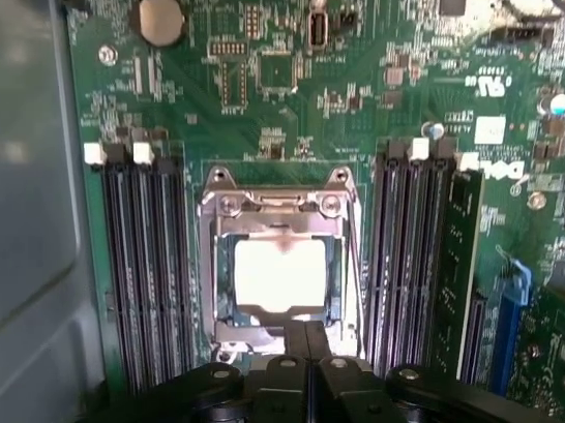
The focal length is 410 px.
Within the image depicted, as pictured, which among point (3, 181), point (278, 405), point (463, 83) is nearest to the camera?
point (278, 405)

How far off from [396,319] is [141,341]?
13.0 cm

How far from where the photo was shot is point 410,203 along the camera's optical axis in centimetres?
18.9

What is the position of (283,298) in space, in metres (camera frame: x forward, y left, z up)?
(0.195, 0.000, -0.041)

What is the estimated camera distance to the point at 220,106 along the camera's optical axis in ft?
0.589

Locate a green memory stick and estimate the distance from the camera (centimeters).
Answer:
[455, 265], 18.0 centimeters

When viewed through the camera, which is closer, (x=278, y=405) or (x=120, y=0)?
(x=278, y=405)

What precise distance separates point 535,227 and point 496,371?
3.06 inches

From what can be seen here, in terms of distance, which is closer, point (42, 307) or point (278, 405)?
point (278, 405)

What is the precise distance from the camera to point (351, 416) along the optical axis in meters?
0.081

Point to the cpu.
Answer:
(276, 273)

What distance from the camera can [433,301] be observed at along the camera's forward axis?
19.9cm

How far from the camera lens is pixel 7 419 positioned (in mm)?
136

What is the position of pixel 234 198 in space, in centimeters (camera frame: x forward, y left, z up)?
(18.3, 2.2, 0.6)

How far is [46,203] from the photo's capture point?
0.161m

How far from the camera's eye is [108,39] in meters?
0.171

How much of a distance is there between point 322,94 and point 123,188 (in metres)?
0.099

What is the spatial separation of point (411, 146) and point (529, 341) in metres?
0.109

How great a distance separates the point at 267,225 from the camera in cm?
18.6
